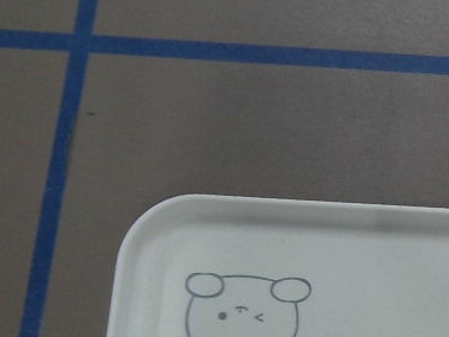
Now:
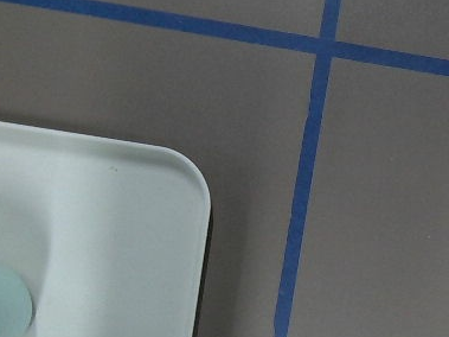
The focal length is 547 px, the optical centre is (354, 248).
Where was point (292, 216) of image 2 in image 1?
out of view
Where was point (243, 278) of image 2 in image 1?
out of view
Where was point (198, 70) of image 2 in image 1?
out of view
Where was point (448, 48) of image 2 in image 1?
out of view
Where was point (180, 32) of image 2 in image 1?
out of view
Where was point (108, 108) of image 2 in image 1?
out of view
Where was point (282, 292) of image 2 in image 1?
out of view
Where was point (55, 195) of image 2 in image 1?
out of view
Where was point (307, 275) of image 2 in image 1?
out of view
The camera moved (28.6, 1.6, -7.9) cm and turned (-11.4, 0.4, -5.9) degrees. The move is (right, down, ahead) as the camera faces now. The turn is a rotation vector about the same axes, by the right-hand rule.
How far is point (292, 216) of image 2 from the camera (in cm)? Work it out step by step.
In image 1: out of view, so can't triangulate
Estimated depth ≈ 35.5 cm
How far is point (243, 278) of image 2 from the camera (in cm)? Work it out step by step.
In image 1: out of view, so can't triangulate
Estimated depth ≈ 35.6 cm
